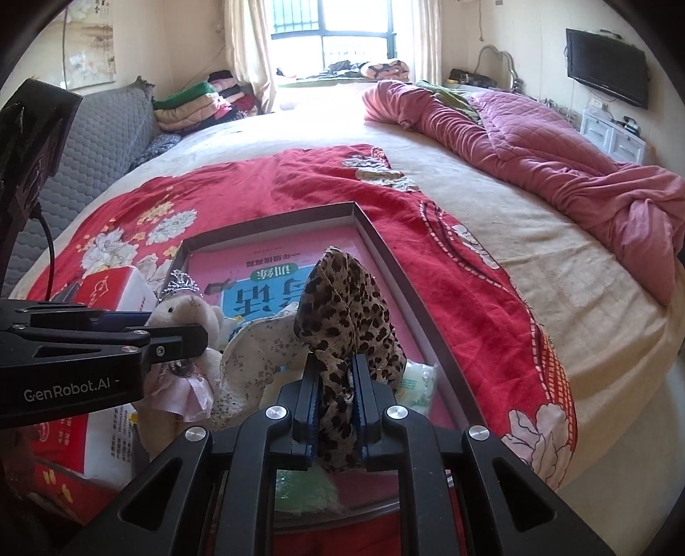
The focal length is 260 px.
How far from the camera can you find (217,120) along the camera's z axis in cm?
142.6

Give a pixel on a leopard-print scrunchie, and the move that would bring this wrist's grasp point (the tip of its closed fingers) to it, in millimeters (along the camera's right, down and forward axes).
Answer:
[342,308], offset (1, -30, -18)

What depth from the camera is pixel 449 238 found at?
0.280m

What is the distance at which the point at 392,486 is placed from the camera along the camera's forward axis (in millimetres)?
128

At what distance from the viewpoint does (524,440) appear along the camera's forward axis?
5.13 inches

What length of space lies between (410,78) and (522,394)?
3220 mm

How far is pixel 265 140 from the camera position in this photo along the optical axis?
2.598 ft

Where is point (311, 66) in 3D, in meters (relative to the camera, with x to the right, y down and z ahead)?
(-0.322, -2.795, 2.363)

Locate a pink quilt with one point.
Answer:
(556, 158)

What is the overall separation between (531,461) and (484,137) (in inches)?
27.00

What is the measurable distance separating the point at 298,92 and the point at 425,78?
1.359 m

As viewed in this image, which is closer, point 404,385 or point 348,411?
point 348,411

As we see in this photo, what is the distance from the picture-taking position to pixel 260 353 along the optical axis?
0.388 feet

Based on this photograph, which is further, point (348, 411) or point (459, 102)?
point (459, 102)

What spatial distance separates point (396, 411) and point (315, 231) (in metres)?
0.272

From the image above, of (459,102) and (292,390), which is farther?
(459,102)

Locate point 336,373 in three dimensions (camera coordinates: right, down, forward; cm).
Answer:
(0.0, 3.3, 10.5)

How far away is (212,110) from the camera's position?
53.62 inches

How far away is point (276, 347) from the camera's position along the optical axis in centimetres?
11.9
